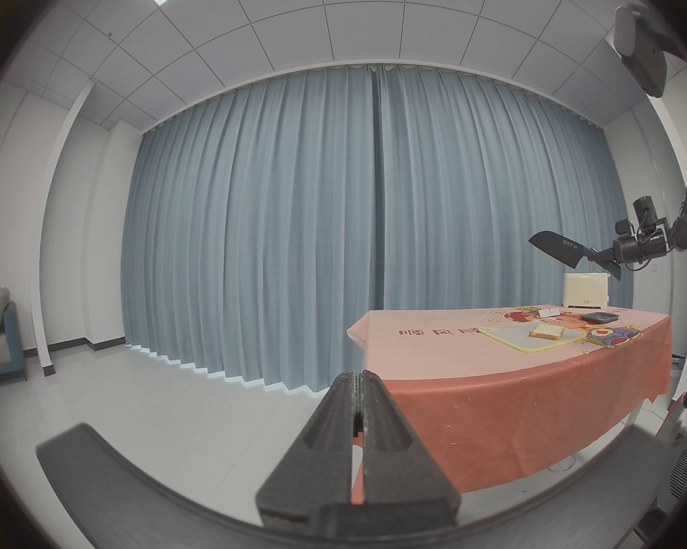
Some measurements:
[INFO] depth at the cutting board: 39 cm
